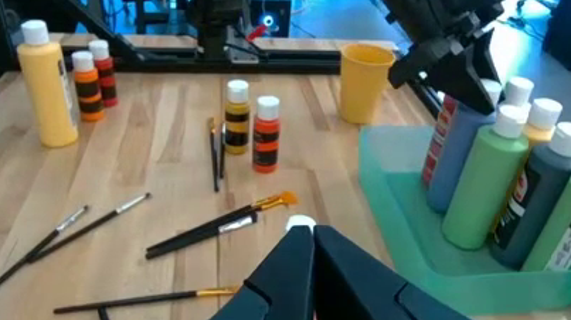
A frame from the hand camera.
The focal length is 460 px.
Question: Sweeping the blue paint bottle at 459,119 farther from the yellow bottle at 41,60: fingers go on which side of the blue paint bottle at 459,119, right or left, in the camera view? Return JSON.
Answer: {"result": "left"}

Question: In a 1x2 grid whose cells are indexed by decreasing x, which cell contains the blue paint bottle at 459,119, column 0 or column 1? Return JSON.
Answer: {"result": "column 0"}

